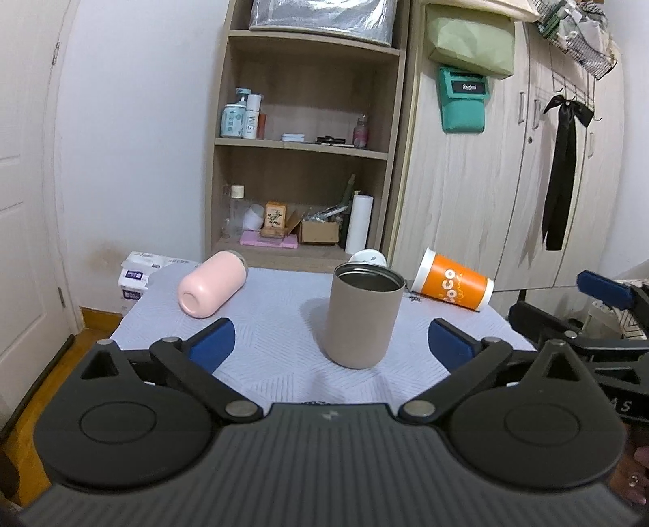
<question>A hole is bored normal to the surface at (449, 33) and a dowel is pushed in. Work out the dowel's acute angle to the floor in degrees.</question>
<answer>about 5 degrees</answer>
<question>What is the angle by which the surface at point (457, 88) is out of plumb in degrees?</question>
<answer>about 0 degrees</answer>
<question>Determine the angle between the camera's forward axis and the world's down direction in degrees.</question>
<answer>about 68 degrees</answer>
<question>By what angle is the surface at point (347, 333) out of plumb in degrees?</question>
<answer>about 1 degree</answer>
